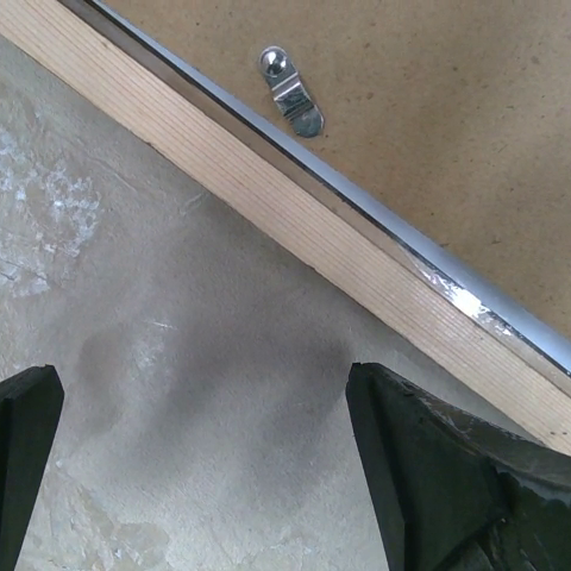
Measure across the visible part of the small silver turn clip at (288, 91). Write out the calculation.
Actual size ~ 2.7 cm
Edge pixels: (265, 48), (313, 136)
Size in pixels = sqrt((313 - 265)**2 + (136 - 48)**2) = 100 px
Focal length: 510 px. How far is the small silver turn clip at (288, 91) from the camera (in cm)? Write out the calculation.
Distance from the camera = focal length * actual size / size in pixels = 510 * 2.7 / 100 = 13.8 cm
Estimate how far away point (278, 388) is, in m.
0.16
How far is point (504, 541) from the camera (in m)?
0.07
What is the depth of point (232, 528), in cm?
17.4
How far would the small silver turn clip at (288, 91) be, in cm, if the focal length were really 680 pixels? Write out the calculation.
Distance from the camera = focal length * actual size / size in pixels = 680 * 2.7 / 100 = 18.4 cm
